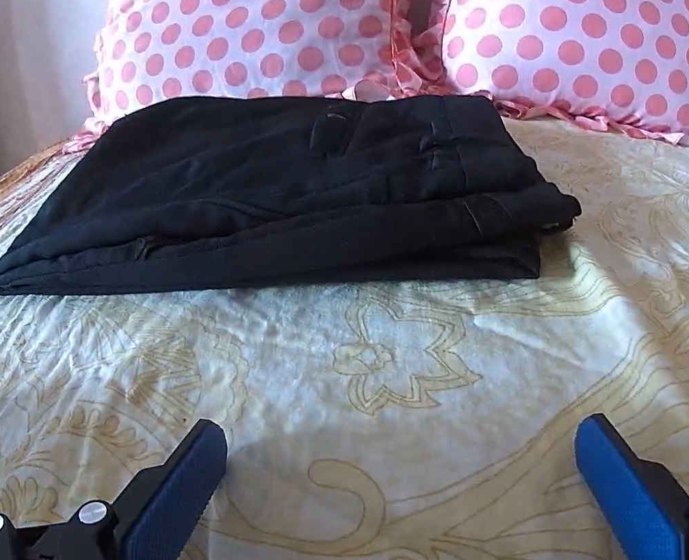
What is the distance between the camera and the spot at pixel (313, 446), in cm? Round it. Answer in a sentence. The spot at pixel (313, 446) appears at a camera distance of 12 cm.
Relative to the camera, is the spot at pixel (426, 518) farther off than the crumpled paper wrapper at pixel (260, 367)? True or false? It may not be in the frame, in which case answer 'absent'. absent
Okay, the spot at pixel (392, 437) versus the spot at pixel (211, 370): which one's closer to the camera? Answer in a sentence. Looking at the spot at pixel (392, 437) and the spot at pixel (211, 370), the camera sits closer to the spot at pixel (392, 437).
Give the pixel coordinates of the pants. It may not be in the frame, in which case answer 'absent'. (293, 196)
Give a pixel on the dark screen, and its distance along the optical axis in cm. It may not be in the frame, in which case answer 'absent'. absent
